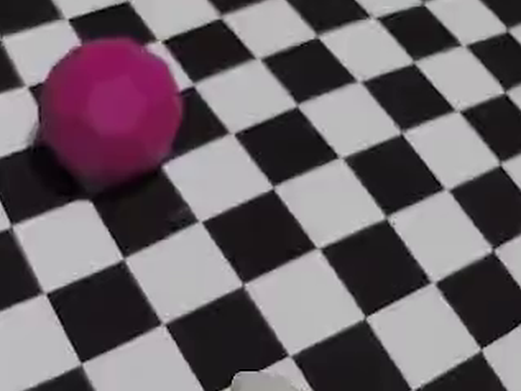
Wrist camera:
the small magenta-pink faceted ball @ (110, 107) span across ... 3 centimetres
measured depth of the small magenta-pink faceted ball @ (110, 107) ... 20 centimetres
